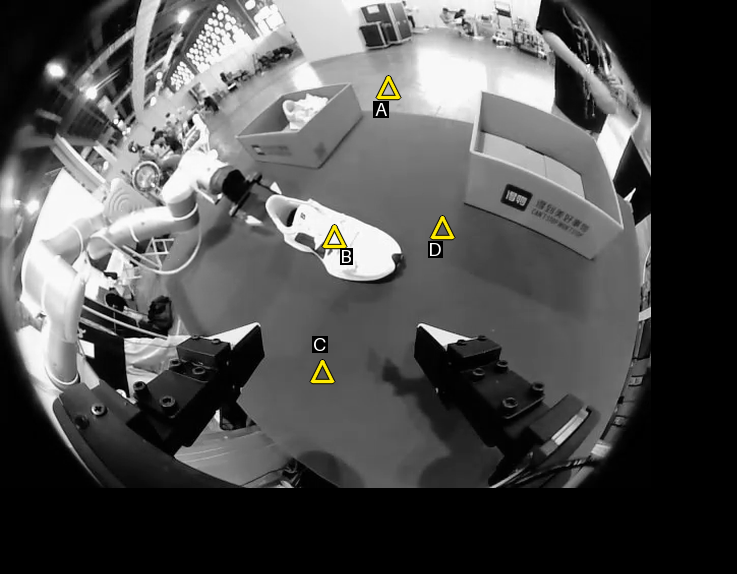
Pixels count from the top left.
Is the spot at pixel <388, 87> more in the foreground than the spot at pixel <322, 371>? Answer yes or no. No.
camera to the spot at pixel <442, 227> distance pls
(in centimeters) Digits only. 39.2
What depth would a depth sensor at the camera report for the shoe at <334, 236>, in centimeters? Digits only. 37.7
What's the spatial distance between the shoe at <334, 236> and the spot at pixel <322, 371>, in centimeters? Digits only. 25.2
